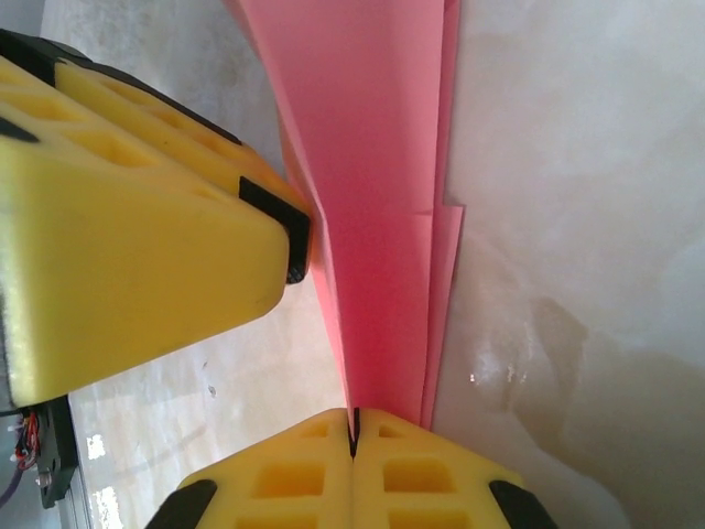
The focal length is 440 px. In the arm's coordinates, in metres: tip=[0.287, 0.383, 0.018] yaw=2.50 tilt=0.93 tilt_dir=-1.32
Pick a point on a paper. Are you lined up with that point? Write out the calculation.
Paper: at (354, 66)
Going straight down, the gripper lands at: (375, 427)
Offset right in the picture ≈ 0.002 m
Offset up in the picture ≈ 0.081 m
Picture right, in the arm's axes = (cos(yaw), sin(yaw)) = (cos(2.50), sin(2.50)) = (-0.801, 0.598)
Picture up, in the arm's axes = (-sin(yaw), cos(yaw)) = (-0.598, -0.801)
Move = offset right · picture right + offset up · picture up = 0.002 · (-0.801, 0.598) + 0.081 · (-0.598, -0.801) = (-0.050, -0.064) m
New position = tip + move = (0.287, 0.383) + (-0.050, -0.064) = (0.237, 0.319) m
Length of the move = √((-0.050)² + (-0.064)²) = 0.081 m
Lined up (within 0.02 m)? 0.081 ≥ 0.02, so no
